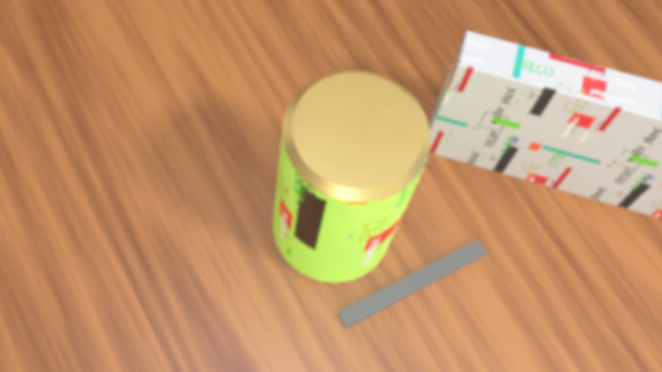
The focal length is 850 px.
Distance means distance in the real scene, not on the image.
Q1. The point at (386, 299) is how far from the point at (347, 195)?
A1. 122 mm.

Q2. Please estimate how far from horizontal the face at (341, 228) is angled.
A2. 90 deg.

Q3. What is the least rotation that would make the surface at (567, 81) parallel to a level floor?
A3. 0 deg.

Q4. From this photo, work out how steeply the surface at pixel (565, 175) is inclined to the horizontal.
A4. 90 deg.

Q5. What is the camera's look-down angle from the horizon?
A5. 66 deg.

